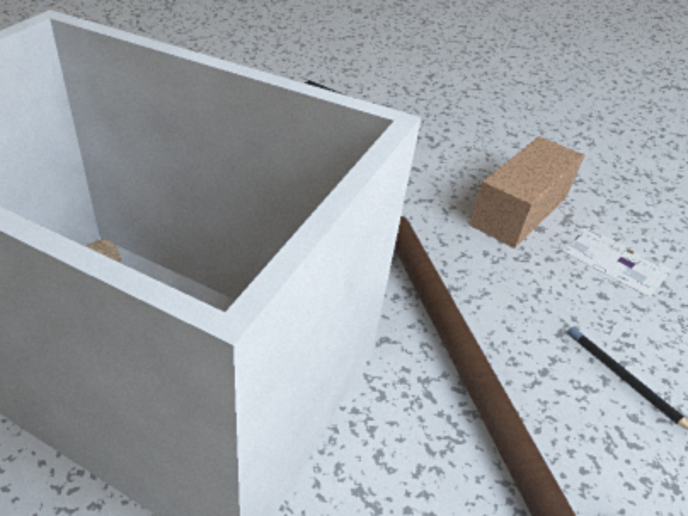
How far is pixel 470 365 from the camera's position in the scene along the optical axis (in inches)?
19.05

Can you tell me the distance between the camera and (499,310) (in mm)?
564

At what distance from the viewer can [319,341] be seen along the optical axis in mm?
339

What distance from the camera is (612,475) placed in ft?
1.492

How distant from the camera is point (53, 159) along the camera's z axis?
19.01 inches

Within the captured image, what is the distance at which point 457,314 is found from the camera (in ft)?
1.707

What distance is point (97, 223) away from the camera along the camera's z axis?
22.16 inches

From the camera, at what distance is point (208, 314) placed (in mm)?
235

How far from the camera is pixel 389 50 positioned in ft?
3.140

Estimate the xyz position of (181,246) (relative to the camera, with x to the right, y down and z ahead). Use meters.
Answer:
(-0.144, -0.011, 0.524)
